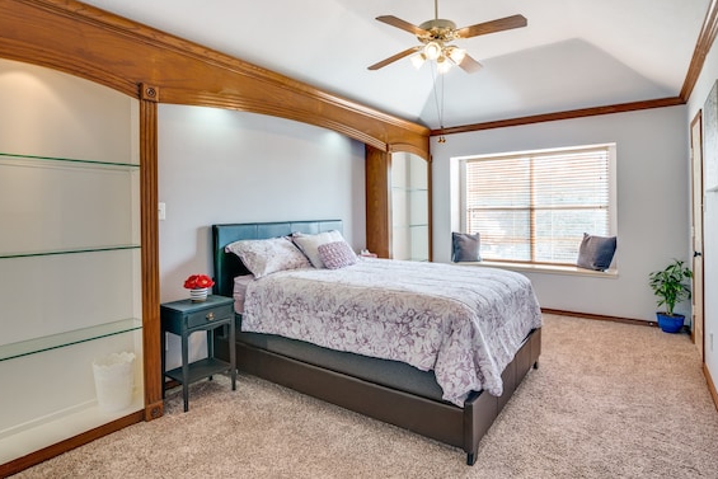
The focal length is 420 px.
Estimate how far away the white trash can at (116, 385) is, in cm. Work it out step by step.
Edges: (113, 353), (113, 413)
True span ≈ 36.9 cm
Span in pixels = 413 - 353 = 60 px
Depth = focal length · true span / span in pixels = 420 · 36.9 / 60 = 258.3 cm
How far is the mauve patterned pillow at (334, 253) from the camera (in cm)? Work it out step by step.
Edges: (318, 255), (356, 255)
True span ≈ 34.5 cm
Span in pixels = 356 - 318 = 38 px
Depth = focal length · true span / span in pixels = 420 · 34.5 / 38 = 381.3 cm
